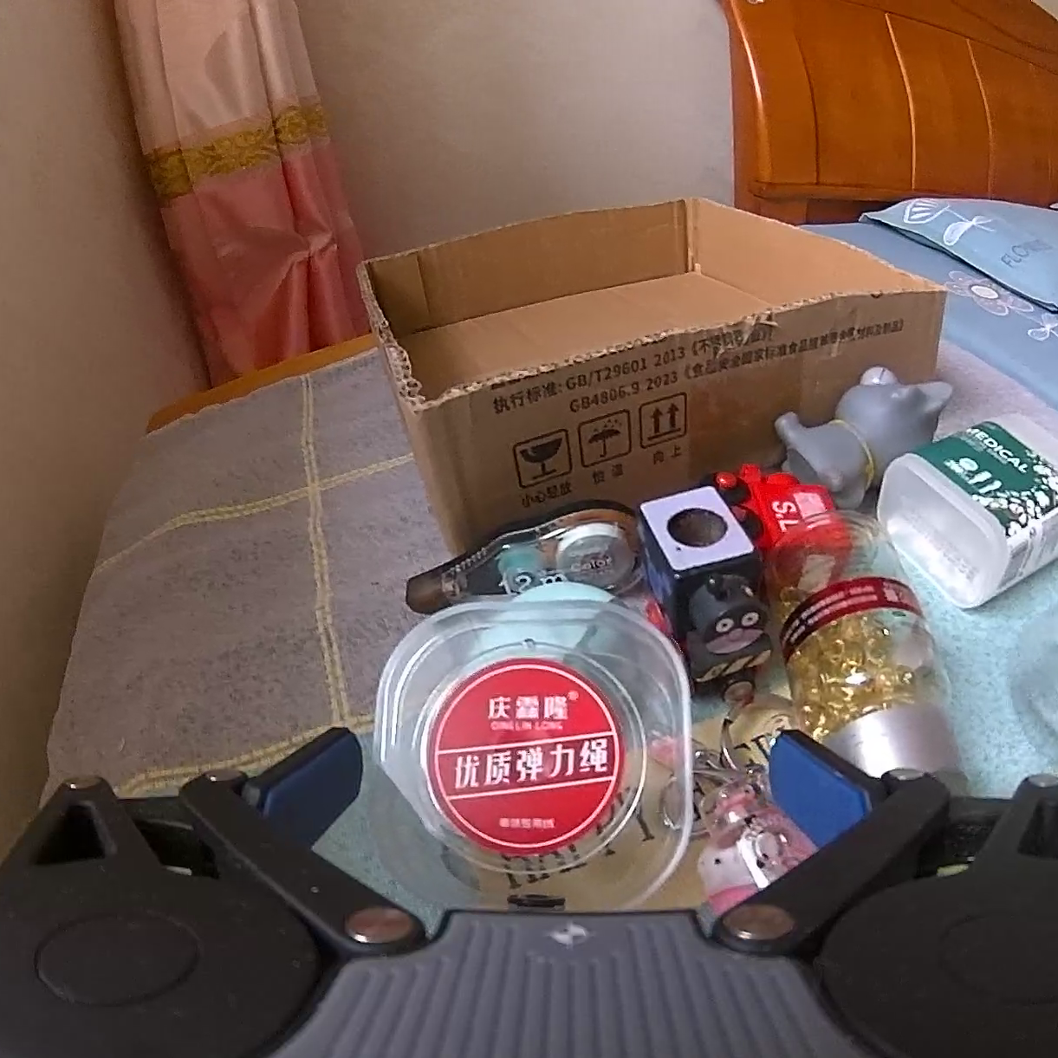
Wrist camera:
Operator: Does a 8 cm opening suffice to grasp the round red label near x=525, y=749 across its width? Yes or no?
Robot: Yes
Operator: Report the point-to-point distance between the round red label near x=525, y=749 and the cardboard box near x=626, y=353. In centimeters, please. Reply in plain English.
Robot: The vector from the round red label near x=525, y=749 to the cardboard box near x=626, y=353 has a length of 13.4 cm.
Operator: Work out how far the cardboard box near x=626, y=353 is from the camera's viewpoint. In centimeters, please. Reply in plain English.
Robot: In camera coordinates, the cardboard box near x=626, y=353 has a depth of 20.4 cm.
